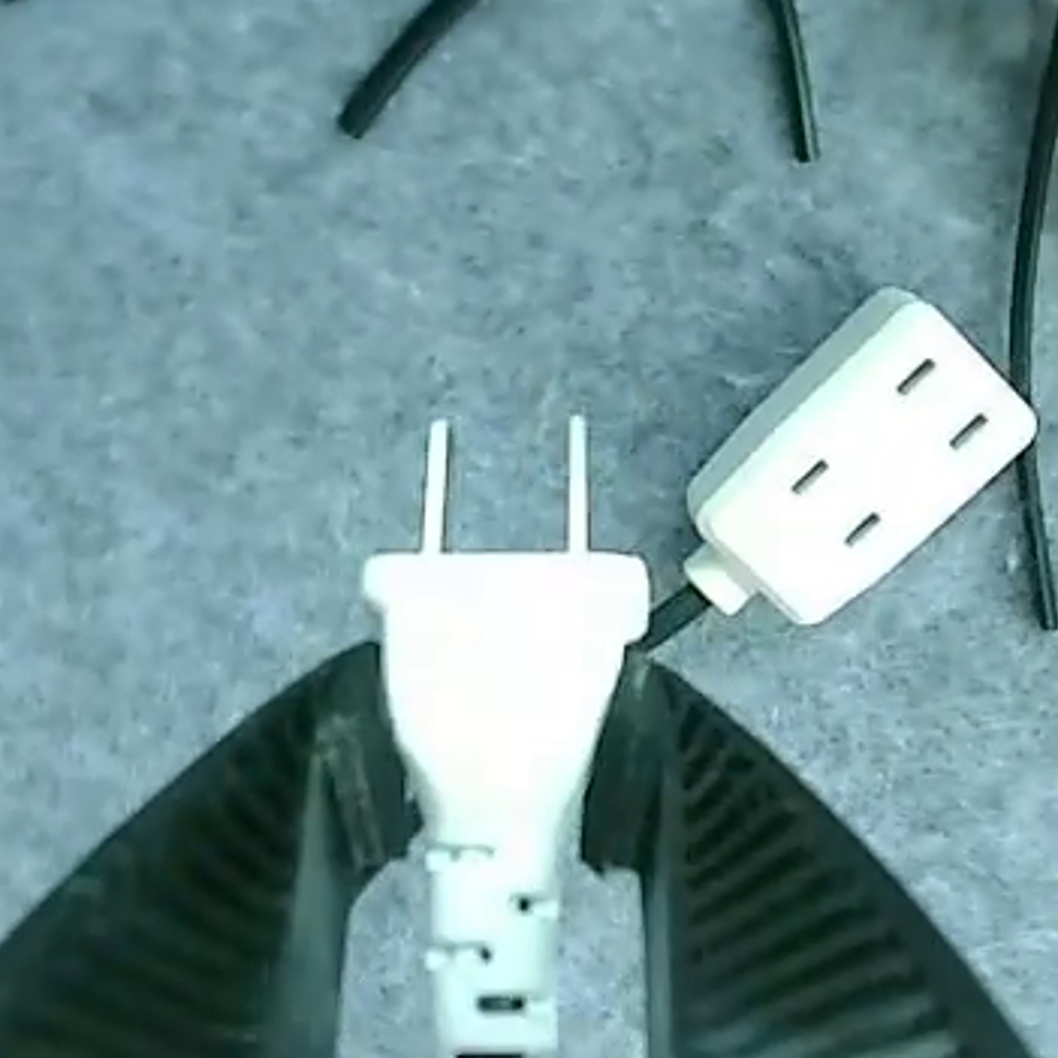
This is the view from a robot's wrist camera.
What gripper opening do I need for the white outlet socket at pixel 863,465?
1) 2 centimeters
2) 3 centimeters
2)
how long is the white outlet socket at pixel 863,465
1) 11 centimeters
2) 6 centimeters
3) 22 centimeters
2)
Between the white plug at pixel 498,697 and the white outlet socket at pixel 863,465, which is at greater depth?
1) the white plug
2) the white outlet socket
2)
